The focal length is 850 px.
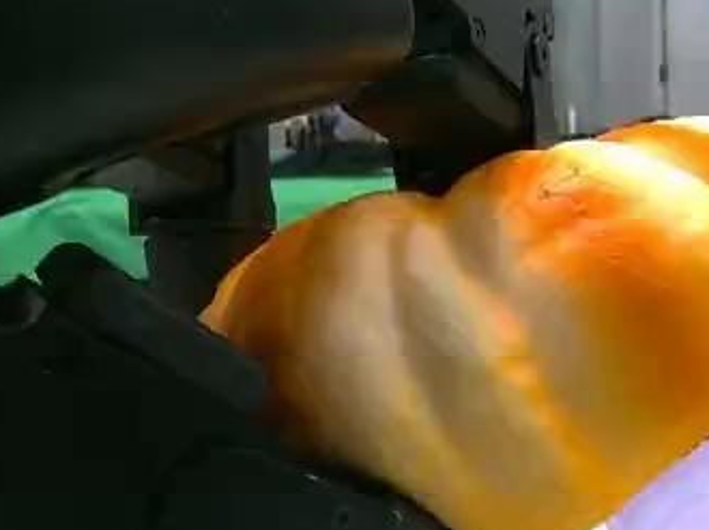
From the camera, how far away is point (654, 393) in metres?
0.102

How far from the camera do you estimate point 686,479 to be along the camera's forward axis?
295 millimetres

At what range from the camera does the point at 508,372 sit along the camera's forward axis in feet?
0.335

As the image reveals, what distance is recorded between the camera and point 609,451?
4.09 inches

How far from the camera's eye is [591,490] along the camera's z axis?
105 millimetres

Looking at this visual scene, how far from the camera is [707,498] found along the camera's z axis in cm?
28.9

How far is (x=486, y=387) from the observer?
4.03 inches

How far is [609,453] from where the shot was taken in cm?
10.4

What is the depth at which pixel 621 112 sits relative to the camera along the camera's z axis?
1.930 meters
